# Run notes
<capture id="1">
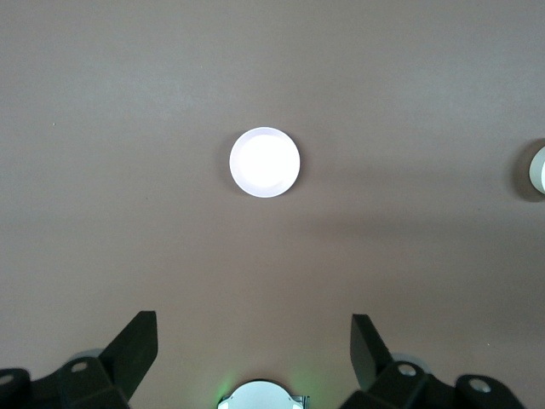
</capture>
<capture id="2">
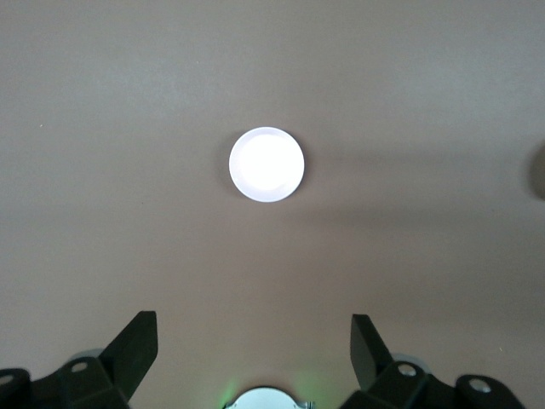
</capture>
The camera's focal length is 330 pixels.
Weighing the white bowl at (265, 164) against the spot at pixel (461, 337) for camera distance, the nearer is the white bowl at (265, 164).
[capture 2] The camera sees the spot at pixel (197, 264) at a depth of 61.6 cm.
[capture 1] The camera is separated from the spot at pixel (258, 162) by 60.3 cm.
